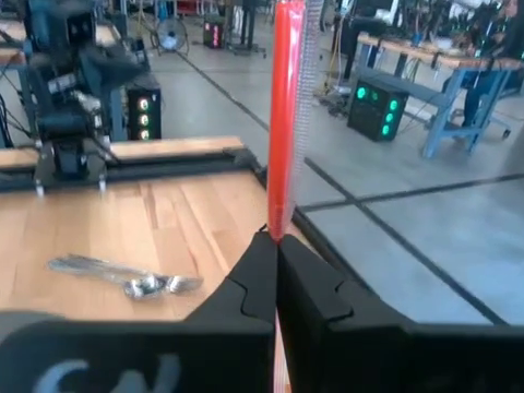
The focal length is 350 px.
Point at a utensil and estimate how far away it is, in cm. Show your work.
Position in the image: (151, 284)
Edge pixels: (50, 266), (187, 292)
Apparent size = sqrt((187 - 50)**2 + (292 - 266)**2) = 139 px
Actual size ~ 20.5 cm
Depth = focal length * actual size / apparent size = 350 * 20.5 / 139 = 51.6 cm
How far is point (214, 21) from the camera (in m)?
5.242
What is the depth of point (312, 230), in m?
0.626
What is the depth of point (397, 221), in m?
2.428
